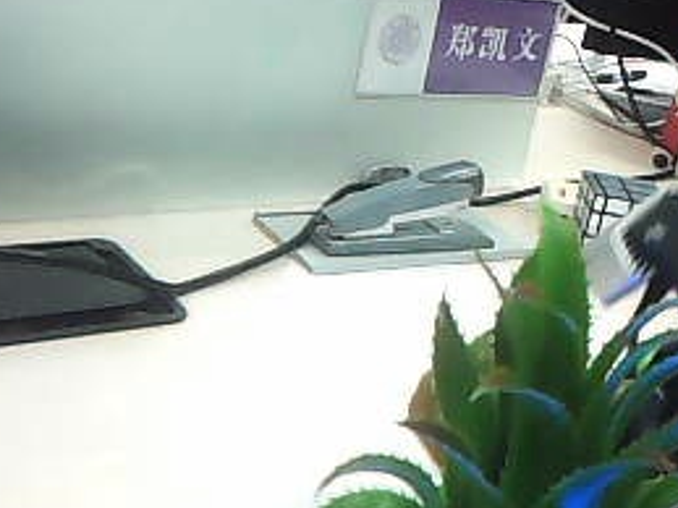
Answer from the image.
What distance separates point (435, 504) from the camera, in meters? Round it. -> 0.27
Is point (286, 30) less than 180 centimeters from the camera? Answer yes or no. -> Yes
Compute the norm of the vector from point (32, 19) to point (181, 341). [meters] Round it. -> 0.22
